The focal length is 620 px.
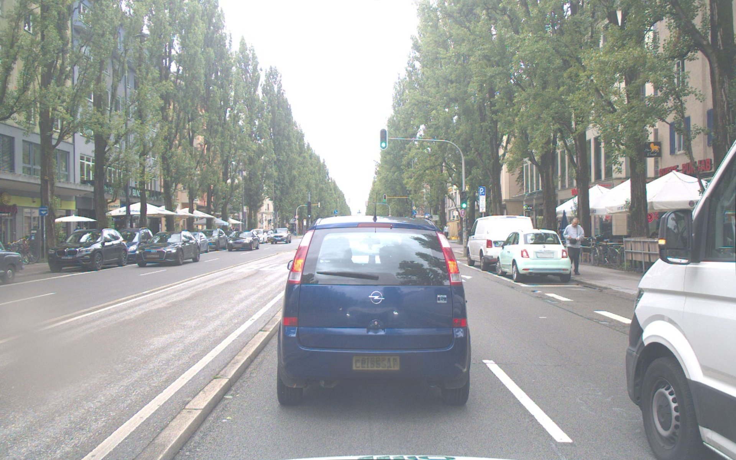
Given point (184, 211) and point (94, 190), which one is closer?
point (94, 190)

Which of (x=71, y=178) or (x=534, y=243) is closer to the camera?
(x=534, y=243)

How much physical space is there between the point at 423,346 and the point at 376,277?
25.2 inches

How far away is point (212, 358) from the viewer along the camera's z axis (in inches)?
268

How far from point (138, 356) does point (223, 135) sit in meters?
63.0

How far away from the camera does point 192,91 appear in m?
53.8

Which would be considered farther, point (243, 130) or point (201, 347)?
point (243, 130)

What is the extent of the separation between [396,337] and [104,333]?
524cm

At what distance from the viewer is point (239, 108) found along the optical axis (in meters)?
74.4

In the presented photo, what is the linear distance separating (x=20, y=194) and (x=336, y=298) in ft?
136

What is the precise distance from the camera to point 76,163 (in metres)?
47.7

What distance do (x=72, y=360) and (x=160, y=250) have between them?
21.7m

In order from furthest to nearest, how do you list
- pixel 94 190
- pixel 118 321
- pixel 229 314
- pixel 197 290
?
1. pixel 94 190
2. pixel 197 290
3. pixel 229 314
4. pixel 118 321

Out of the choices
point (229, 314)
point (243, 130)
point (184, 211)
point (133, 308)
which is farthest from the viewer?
point (243, 130)

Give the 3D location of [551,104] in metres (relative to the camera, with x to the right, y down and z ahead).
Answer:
(6.58, -4.31, 22.95)

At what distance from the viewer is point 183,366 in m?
6.40

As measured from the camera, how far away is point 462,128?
151 feet

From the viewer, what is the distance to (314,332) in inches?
198

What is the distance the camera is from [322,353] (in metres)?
4.84

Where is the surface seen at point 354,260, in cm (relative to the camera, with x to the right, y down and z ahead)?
(-21, 33, 635)

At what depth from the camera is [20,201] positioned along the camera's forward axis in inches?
1558

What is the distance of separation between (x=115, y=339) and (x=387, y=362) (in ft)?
15.0

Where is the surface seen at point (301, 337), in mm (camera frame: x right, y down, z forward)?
(-584, 845, 4951)
